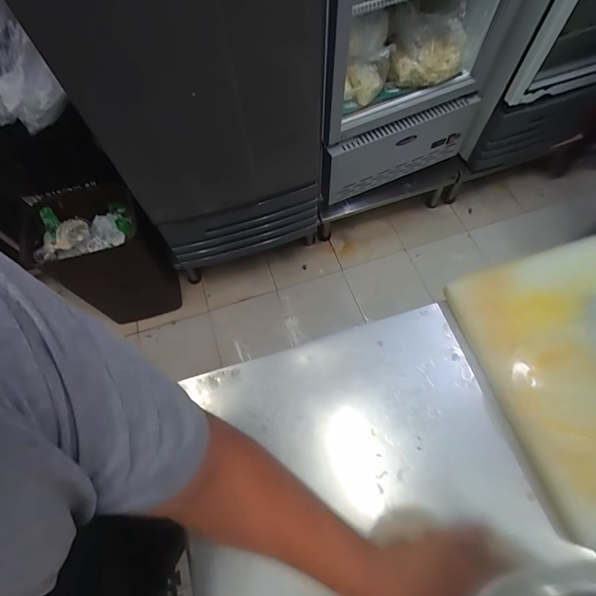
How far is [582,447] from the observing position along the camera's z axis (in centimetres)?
41.0

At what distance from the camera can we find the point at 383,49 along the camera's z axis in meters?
1.003

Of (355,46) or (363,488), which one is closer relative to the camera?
(363,488)

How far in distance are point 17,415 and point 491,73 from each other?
54.26 inches

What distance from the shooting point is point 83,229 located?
1032mm

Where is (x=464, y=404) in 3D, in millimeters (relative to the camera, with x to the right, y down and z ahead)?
(220, 140, 459)

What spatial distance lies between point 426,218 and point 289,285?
2.294ft

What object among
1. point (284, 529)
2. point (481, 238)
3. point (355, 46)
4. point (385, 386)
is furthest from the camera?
point (481, 238)

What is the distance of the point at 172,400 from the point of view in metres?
0.239

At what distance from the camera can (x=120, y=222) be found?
42.55 inches

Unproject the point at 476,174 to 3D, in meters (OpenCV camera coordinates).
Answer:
(0.717, -0.494, 1.431)

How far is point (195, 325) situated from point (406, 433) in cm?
119.9

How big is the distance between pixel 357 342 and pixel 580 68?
1199 millimetres

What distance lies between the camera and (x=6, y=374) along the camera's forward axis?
132 mm

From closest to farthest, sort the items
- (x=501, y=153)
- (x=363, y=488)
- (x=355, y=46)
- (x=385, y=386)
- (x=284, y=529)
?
(x=284, y=529) → (x=363, y=488) → (x=385, y=386) → (x=355, y=46) → (x=501, y=153)

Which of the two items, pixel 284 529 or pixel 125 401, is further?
pixel 284 529

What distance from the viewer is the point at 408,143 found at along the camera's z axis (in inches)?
47.93

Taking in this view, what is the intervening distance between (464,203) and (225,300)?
3.694 feet

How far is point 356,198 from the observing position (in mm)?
1396

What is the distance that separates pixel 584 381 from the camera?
0.435 m

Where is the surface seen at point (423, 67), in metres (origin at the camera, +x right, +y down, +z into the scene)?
(0.365, -0.667, 1.042)

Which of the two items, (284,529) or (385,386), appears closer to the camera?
(284,529)

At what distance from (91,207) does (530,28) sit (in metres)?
1.339
